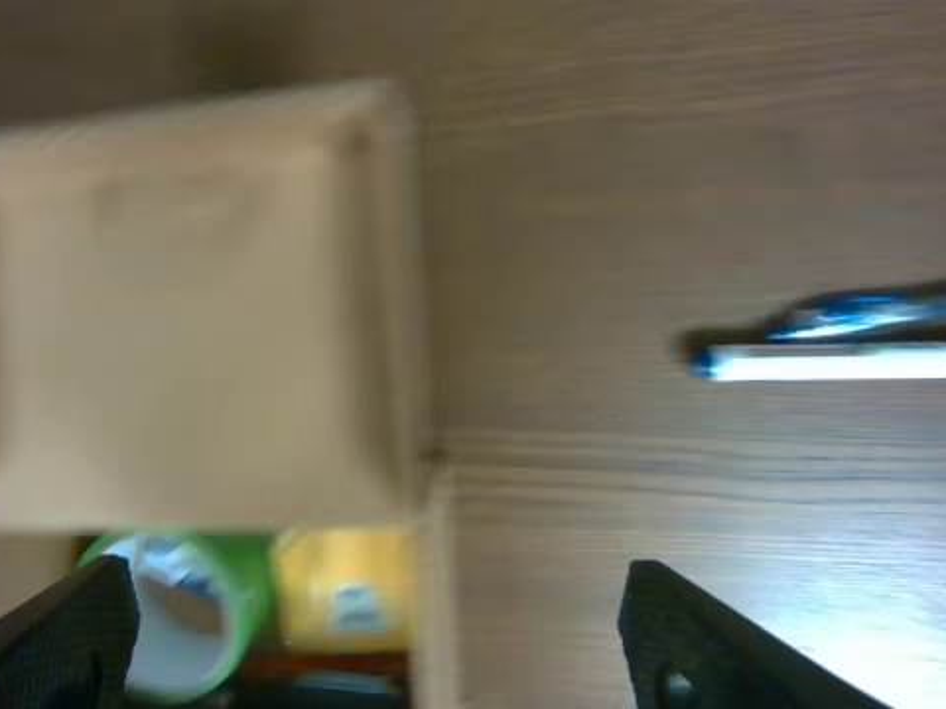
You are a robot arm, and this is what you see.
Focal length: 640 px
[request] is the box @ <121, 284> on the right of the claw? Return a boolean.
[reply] false
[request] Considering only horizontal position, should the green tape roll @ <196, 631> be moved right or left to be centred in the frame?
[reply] right
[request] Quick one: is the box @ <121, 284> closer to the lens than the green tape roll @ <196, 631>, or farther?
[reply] closer
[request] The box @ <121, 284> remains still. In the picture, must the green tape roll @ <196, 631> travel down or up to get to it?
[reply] up
